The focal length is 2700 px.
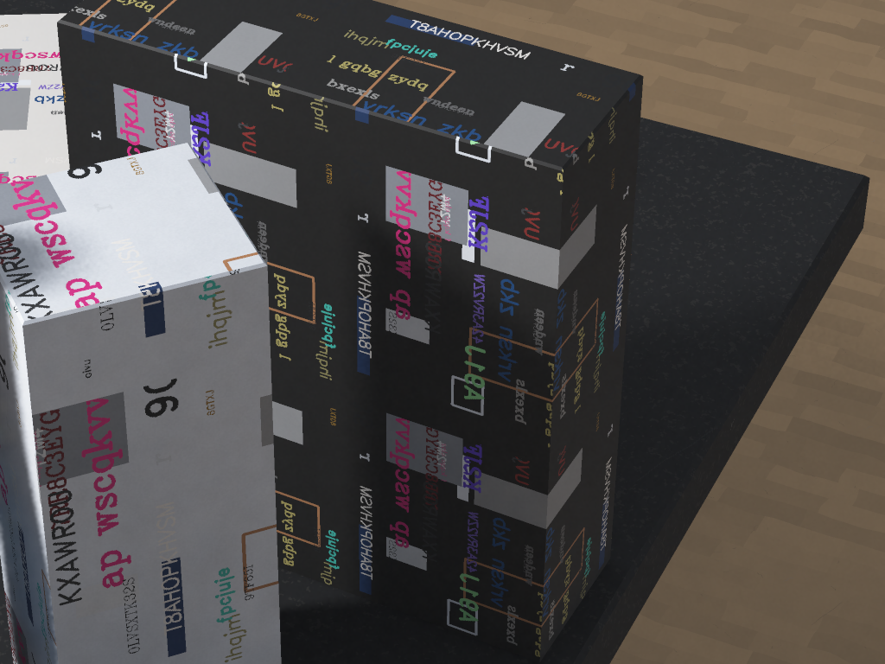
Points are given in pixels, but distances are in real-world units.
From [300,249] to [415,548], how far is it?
0.383ft

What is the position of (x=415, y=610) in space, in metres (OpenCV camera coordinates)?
(-0.009, 0.095, 0.915)

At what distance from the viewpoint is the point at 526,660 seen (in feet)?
2.960

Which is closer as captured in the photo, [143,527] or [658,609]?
[143,527]

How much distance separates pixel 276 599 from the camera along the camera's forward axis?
2.718 feet

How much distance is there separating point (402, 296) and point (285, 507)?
4.51 inches

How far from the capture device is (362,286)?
84.1 centimetres

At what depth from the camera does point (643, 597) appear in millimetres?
960

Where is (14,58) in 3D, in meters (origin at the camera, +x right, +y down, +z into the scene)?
(-0.186, -0.119, 1.174)

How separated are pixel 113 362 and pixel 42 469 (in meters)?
0.039

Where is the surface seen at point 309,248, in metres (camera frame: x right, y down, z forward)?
(-0.041, -0.026, 0.842)

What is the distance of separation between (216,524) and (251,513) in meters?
0.011

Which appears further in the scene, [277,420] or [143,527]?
[277,420]

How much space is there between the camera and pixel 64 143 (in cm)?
112.3

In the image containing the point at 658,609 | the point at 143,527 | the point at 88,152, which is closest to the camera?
the point at 143,527

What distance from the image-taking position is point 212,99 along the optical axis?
826 mm

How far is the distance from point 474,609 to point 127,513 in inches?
6.36

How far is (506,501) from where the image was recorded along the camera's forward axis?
865mm

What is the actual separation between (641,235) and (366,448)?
24.9 centimetres

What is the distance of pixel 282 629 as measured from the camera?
0.912 metres

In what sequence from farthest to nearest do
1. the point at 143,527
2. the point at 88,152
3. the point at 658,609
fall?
the point at 658,609, the point at 88,152, the point at 143,527

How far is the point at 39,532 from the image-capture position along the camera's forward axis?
782 millimetres
